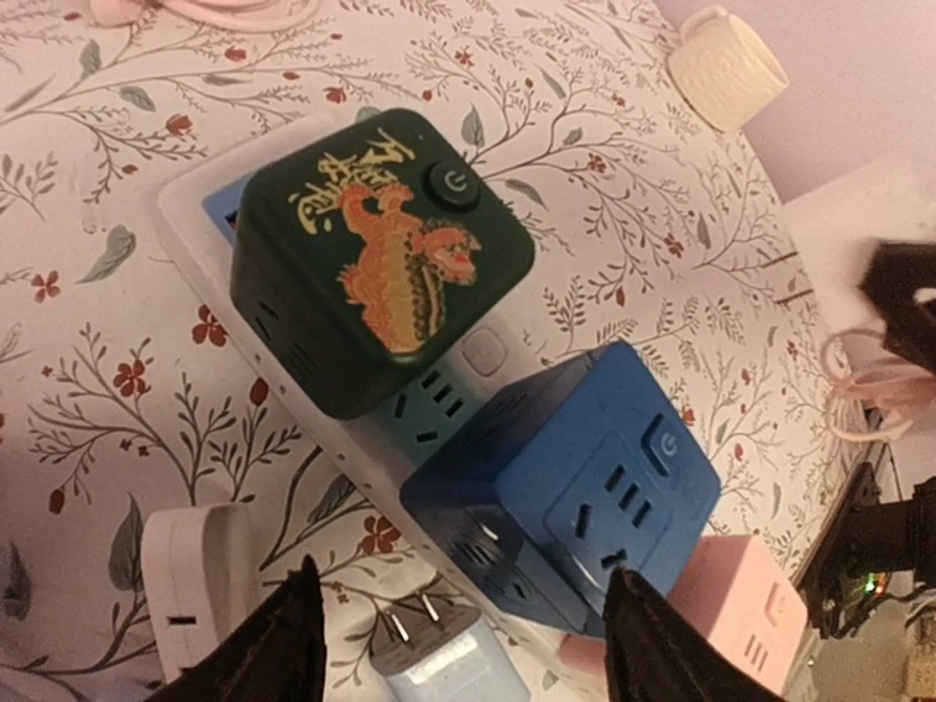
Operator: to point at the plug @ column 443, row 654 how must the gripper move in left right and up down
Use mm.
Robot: 7mm left and 63mm down
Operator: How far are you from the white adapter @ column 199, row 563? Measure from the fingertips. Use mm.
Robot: 59mm
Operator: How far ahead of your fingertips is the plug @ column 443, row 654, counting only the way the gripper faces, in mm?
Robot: 21mm
